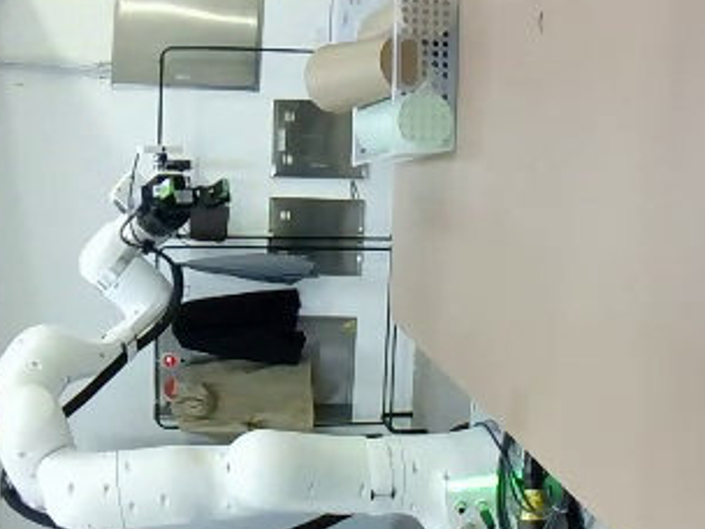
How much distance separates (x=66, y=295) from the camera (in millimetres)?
4179

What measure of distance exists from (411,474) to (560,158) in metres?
0.594

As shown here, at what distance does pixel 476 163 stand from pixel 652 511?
0.456 m

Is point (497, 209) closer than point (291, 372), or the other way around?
point (497, 209)

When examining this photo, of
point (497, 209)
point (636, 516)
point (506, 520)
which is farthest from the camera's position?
point (506, 520)

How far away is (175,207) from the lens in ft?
4.347

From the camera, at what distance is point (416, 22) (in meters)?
0.910

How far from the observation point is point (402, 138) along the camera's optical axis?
0.922m

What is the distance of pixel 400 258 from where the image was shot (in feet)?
3.971

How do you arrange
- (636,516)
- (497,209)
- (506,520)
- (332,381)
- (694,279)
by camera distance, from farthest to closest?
(332,381) > (506,520) > (497,209) > (636,516) > (694,279)

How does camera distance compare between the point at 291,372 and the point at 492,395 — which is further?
the point at 291,372

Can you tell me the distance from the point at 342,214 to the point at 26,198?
1630 mm

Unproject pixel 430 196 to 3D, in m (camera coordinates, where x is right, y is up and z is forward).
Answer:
(0.095, 0.084, 1.034)

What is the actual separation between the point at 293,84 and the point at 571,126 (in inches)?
148.09

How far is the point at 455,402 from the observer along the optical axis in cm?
378.5

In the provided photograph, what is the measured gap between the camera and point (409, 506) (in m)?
1.109

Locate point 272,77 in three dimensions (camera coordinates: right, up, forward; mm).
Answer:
(-405, 954, 4235)

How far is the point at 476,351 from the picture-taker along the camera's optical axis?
2.734ft

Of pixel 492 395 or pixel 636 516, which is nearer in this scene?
pixel 636 516

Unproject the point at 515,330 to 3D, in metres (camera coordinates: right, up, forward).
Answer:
(0.142, -0.057, 0.725)

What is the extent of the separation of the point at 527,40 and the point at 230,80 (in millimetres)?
3650

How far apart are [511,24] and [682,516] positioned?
0.477 m

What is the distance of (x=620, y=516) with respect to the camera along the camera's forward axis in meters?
0.510
